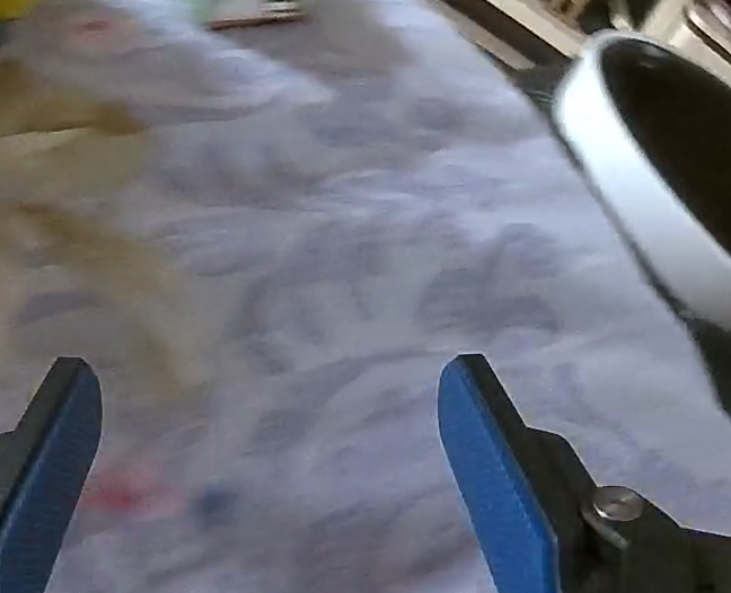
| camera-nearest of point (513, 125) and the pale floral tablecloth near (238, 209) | The pale floral tablecloth near (238, 209). |
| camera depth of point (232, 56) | 8.4 inches. |
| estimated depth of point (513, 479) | 3.4 inches. |
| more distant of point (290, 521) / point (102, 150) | Point (102, 150). |
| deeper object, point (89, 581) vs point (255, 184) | Point (255, 184). |
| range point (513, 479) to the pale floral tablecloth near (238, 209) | 4.7 inches. |
